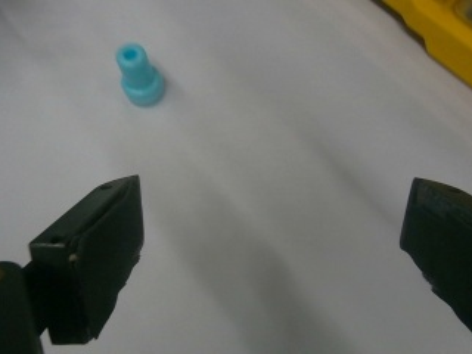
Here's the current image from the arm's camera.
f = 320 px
Looking through the camera, the blue plug is about 19.5 centimeters away.
At its longest, the blue plug measures roughly 3.9 centimeters.
